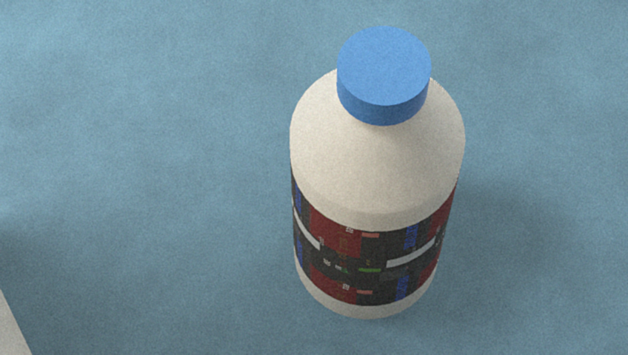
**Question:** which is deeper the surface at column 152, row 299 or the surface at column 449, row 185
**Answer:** The surface at column 152, row 299.

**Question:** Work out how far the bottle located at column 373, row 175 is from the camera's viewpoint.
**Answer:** 38.4 centimeters.

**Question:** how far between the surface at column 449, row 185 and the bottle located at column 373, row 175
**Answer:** 3.2 centimeters.

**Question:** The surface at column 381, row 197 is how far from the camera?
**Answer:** 38.9 centimeters.

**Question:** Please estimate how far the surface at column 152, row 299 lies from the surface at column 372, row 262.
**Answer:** 10.8 centimeters.

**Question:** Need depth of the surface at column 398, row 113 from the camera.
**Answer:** 36.6 centimeters.

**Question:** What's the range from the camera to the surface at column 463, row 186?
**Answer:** 51.2 centimeters.

